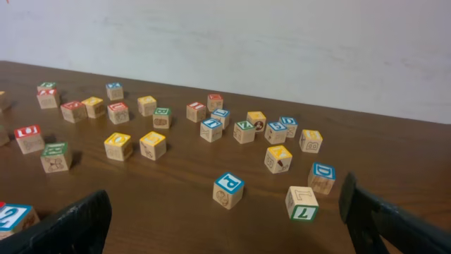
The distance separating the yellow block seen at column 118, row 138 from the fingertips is 309 millimetres.
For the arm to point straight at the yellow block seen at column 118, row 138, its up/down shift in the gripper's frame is 95 millimetres down.
